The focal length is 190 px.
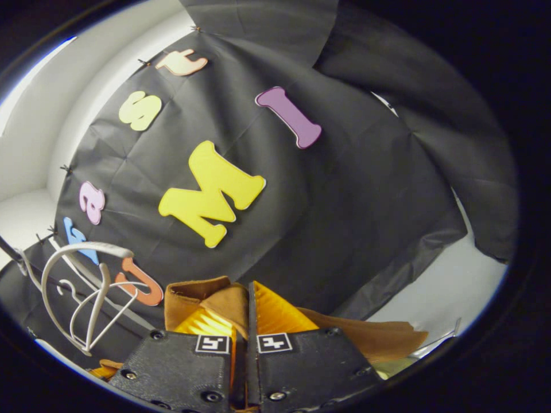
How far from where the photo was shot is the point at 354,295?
32.91 inches

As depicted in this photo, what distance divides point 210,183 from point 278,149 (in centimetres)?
27.8

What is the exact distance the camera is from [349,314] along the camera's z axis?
86.0 cm

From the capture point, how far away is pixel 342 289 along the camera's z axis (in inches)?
31.74

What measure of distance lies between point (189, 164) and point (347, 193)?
0.619 metres

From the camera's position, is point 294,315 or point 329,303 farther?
point 329,303

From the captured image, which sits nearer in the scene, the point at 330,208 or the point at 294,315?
the point at 294,315

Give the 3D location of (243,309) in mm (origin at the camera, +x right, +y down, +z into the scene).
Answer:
(-17, 72, 95)

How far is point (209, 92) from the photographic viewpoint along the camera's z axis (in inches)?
22.75

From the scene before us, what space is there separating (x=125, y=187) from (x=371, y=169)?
1.035 metres

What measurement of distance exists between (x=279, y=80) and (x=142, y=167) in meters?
0.701

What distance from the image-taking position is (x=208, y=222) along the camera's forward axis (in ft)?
2.081

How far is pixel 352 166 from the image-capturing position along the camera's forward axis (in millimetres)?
687

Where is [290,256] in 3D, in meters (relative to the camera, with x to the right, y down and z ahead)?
(0.063, 0.223, 0.710)

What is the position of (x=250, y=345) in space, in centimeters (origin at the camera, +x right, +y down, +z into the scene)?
(-0.7, 7.1, 6.0)

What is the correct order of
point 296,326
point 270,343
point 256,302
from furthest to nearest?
point 256,302 > point 296,326 > point 270,343

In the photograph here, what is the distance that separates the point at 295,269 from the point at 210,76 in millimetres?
1012

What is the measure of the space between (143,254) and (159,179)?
0.385 metres

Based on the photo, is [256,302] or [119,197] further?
[119,197]

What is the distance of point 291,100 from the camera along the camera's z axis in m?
0.616

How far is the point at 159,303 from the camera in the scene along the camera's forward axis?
25.54 inches

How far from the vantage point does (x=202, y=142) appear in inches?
23.54

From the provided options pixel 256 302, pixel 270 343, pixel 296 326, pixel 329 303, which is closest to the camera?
pixel 270 343
